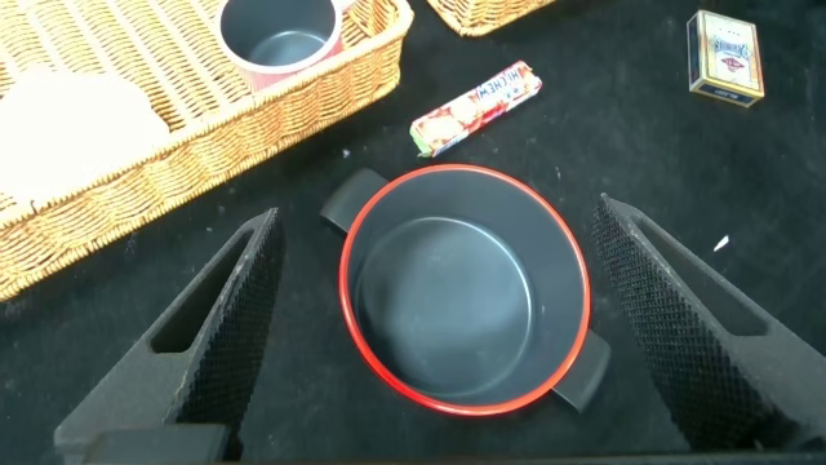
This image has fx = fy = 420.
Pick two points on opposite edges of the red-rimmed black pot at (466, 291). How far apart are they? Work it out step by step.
Physical size ≈ 14.6 cm
Opposite edges: (457, 164), (475, 415)
Size in the image = sqrt((475 - 457)^2 + (415 - 164)^2) = 252 px
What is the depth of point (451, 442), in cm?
26.5
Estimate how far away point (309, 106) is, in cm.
30.2
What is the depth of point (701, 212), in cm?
35.8
